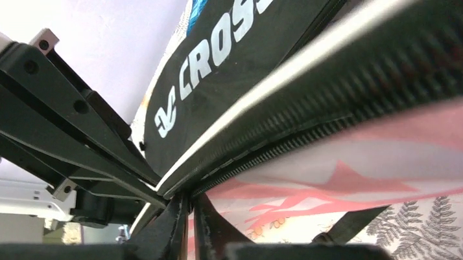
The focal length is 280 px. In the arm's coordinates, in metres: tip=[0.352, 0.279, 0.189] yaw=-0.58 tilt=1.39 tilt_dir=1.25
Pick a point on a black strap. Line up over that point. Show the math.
Black strap: pixel (355, 220)
Going straight down, the gripper lands at: (361, 223)
Offset right in the picture ≈ -0.004 m
Offset up in the picture ≈ 0.003 m
Picture right, in the arm's axes = (cos(yaw), sin(yaw)) = (cos(-0.58), sin(-0.58)) = (0.836, -0.548)
Picture up, in the arm's axes = (-sin(yaw), cos(yaw)) = (0.548, 0.836)
Move = offset right * picture right + offset up * picture up = -0.004 * (0.836, -0.548) + 0.003 * (0.548, 0.836) = (-0.002, 0.005) m
Target = tip + move = (0.352, 0.279) + (-0.002, 0.005) = (0.350, 0.284) m
Length of the move = sqrt((-0.002)^2 + 0.005^2) = 0.005 m
Lined up before the move (within 0.02 m)? 0.005 < 0.02, so yes
